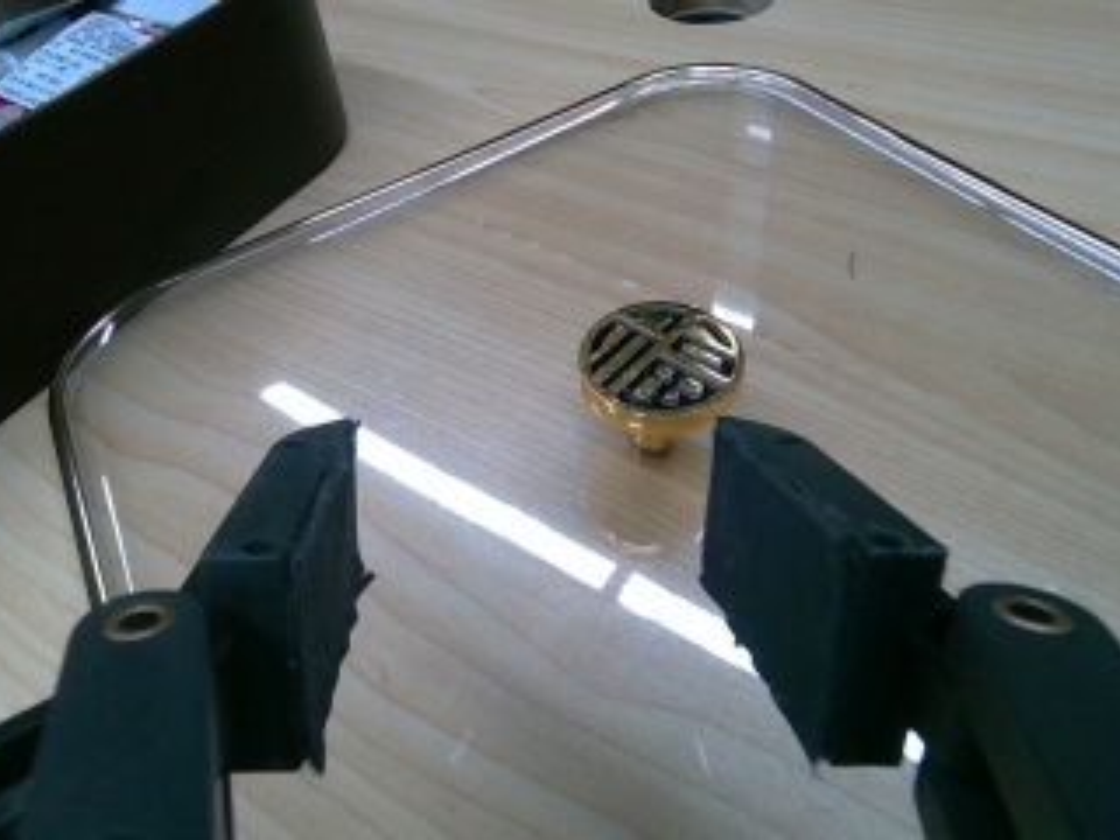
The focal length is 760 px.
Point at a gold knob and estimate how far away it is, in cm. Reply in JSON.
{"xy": [663, 355], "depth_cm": 15.3}
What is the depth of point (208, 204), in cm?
23.3
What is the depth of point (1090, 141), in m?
0.22
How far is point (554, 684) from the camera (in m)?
0.14
